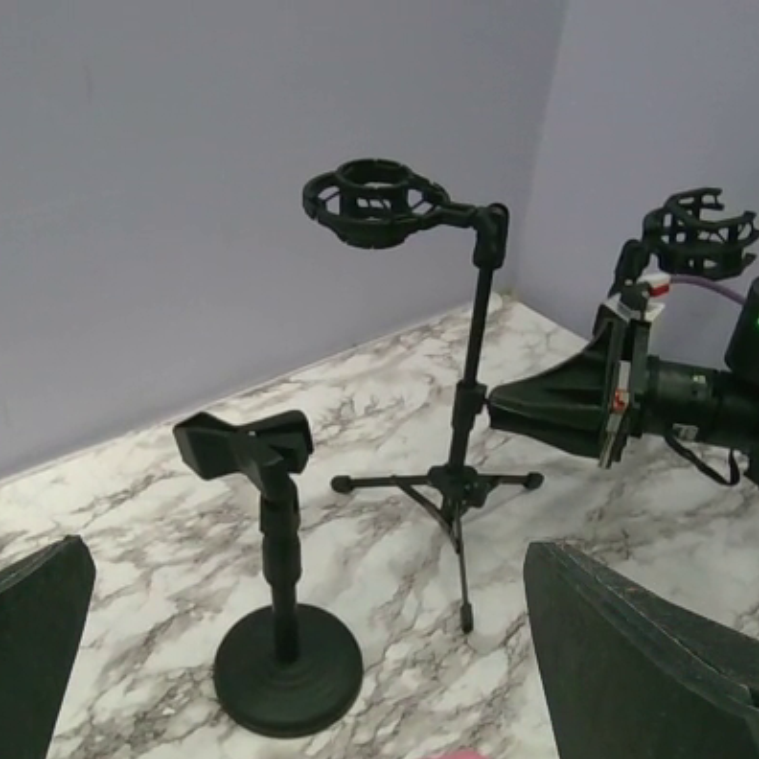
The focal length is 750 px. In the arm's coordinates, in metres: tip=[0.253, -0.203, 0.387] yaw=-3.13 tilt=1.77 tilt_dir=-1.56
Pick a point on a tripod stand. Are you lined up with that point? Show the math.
Tripod stand: at (374, 202)
Spot straight below the gripper: below the picture
Gap right in the picture ≈ 0.030 m
Gap up in the picture ≈ 0.392 m
Picture right, in the arm's axes = (cos(yaw), sin(yaw)) = (cos(-3.13), sin(-3.13)) = (-1.000, -0.012)
Picture up, in the arm's axes = (-sin(yaw), cos(yaw)) = (0.012, -1.000)
Move = gap right × picture right + gap up × picture up = 0.030 × (-1.000, -0.012) + 0.392 × (0.012, -1.000) = (-0.025, -0.392) m
Target = tip + move = (0.253, -0.203) + (-0.025, -0.392) = (0.228, -0.595) m
Length of the move = √((-0.025)² + (-0.392)²) = 0.393 m
Lined up (within 0.02 m)? 0.393 ≥ 0.02, so no
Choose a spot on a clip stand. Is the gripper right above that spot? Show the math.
Clip stand: at (290, 666)
Spot straight below the gripper: below the picture
Gap right in the picture ≈ -0.022 m
Gap up in the picture ≈ 0.227 m
Picture right, in the arm's axes = (cos(yaw), sin(yaw)) = (cos(-3.13), sin(-3.13)) = (-1.000, -0.012)
Picture up, in the arm's axes = (-sin(yaw), cos(yaw)) = (0.012, -1.000)
Move = gap right × picture right + gap up × picture up = -0.022 × (-1.000, -0.012) + 0.227 × (0.012, -1.000) = (0.025, -0.227) m
Target = tip + move = (0.253, -0.203) + (0.025, -0.227) = (0.278, -0.430) m
Length of the move = √(0.025² + (-0.227)²) = 0.228 m
Lined up (within 0.02 m)? 0.228 ≥ 0.02, so no
